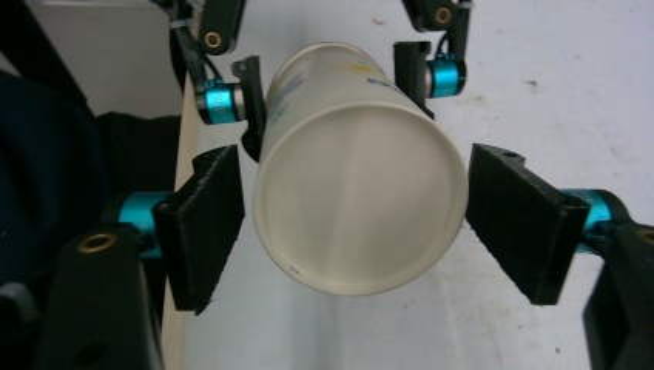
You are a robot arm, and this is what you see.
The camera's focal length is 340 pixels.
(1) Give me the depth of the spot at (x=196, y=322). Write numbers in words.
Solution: Eighteen centimetres.
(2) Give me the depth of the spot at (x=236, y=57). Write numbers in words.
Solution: Twenty-seven centimetres.
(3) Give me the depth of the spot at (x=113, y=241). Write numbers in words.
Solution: Six centimetres.
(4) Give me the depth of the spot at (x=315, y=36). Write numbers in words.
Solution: Twenty-eight centimetres.
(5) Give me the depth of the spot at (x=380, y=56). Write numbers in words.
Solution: Twenty-seven centimetres.
